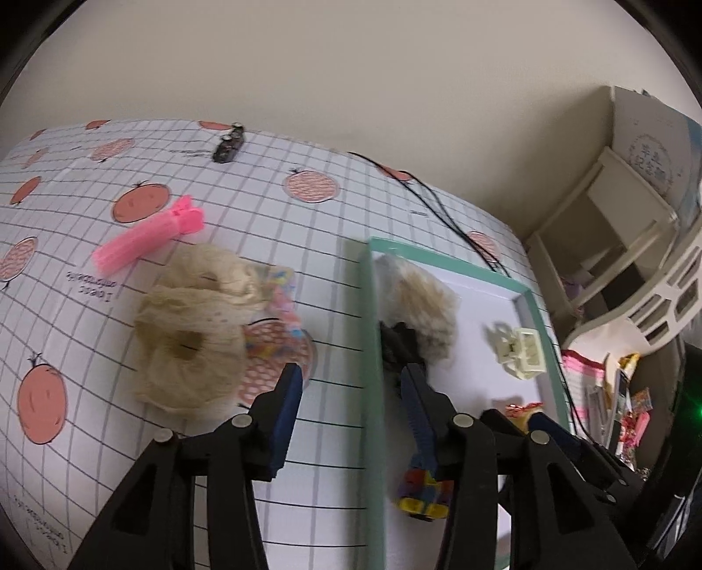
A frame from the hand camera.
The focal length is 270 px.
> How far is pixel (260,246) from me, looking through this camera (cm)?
approximately 22.6 centimeters
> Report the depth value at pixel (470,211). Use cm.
approximately 41.0 centimeters
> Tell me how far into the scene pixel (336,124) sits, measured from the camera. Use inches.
approximately 14.5 inches
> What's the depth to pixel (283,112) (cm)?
approximately 34.8 centimeters
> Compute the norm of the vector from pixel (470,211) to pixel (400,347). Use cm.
approximately 34.2 centimeters
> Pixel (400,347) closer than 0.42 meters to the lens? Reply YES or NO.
YES
